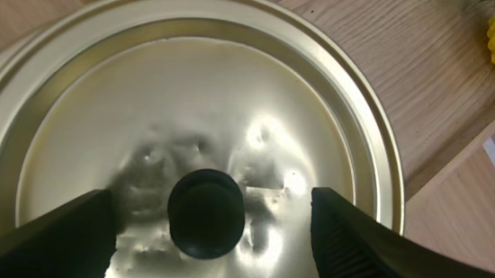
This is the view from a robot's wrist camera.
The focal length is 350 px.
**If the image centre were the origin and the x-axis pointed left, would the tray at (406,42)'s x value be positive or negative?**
negative

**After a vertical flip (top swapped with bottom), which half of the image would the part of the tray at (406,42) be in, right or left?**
right

